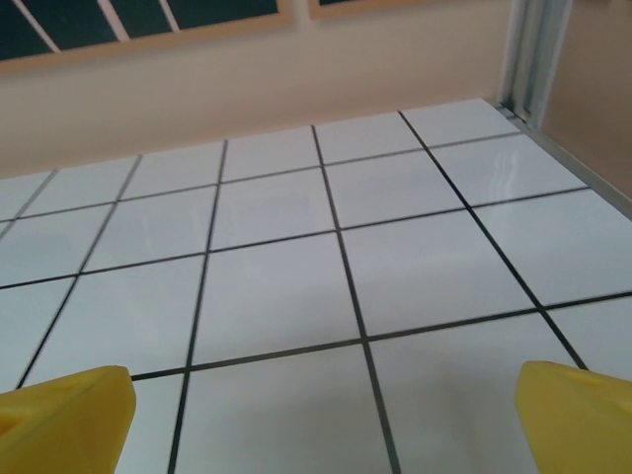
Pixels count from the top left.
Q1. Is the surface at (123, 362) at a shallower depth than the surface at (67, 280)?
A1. yes

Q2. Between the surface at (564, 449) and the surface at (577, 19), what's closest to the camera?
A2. In this photo, of the surface at (564, 449) and the surface at (577, 19), the one closer to the camera is the surface at (564, 449).

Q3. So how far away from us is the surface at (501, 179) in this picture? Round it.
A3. The camera's distance to the surface at (501, 179) comes out to 32 cm.

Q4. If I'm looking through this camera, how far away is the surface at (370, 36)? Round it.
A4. The surface at (370, 36) lies at roughly 42 cm from the camera.

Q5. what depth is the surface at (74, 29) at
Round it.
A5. The z-distance from the camera to the surface at (74, 29) is 39 cm.

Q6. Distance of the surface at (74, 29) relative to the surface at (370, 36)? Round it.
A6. The 3D distance between the surface at (370, 36) and the surface at (74, 29) comes to 31 cm.

